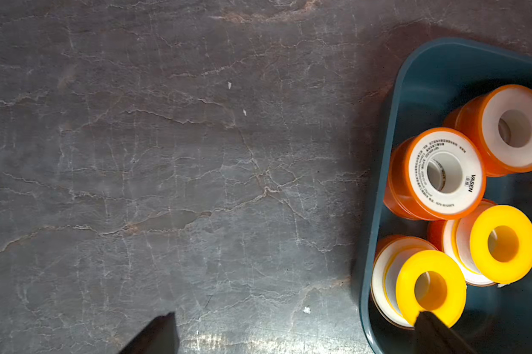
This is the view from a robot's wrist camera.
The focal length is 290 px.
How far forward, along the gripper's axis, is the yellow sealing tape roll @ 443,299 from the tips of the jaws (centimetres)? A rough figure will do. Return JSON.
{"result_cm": 9}

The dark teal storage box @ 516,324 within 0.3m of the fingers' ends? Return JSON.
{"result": true}

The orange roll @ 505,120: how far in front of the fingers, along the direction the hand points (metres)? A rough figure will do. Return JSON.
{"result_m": 0.18}

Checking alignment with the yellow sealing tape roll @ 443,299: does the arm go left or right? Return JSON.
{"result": "right"}

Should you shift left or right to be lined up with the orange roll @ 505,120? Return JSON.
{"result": "right"}

